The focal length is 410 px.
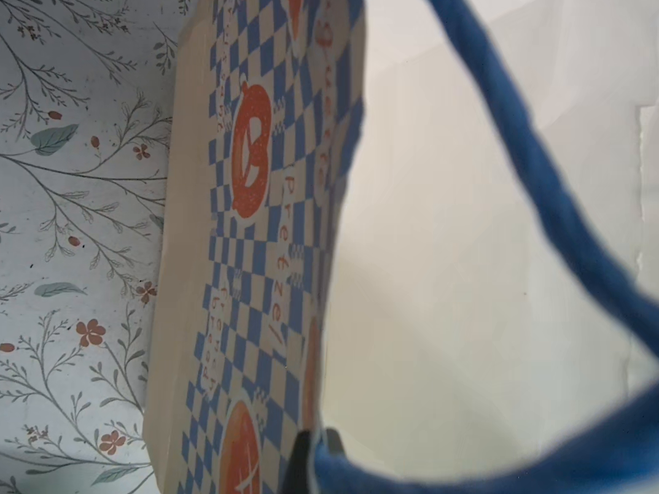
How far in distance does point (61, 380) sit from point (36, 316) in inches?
1.82

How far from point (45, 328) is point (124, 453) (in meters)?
0.11

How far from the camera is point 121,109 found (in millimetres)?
313

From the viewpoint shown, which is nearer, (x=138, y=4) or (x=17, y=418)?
(x=17, y=418)

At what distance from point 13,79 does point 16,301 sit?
0.15 meters

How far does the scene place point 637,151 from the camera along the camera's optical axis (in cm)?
19.8

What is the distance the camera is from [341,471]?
82 millimetres

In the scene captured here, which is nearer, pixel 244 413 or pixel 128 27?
pixel 244 413

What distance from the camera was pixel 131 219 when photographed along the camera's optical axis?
0.32 metres

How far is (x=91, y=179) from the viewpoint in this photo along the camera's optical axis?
0.30 metres

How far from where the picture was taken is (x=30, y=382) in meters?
0.29

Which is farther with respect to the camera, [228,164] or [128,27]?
[128,27]

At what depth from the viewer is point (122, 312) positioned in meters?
0.31

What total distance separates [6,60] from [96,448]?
272 mm

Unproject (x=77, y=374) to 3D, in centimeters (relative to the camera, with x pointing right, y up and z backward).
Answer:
(-18.4, -8.6, -30.1)

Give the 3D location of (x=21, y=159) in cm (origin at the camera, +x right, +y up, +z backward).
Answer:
(-22.1, 5.9, -28.4)

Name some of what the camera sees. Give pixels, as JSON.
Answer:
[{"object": "blue cord handle", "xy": [522, 156]}]

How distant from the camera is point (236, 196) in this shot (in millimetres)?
138
